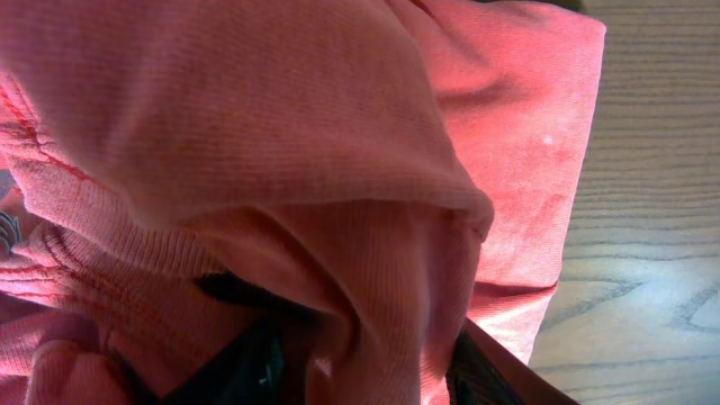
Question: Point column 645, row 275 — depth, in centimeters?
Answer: about 22 centimeters

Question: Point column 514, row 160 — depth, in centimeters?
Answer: about 14 centimeters

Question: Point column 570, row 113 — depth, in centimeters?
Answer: about 13 centimeters

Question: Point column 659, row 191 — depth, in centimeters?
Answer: about 20 centimeters

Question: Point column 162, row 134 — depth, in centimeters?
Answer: about 7 centimeters

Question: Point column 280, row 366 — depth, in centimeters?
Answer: about 10 centimeters

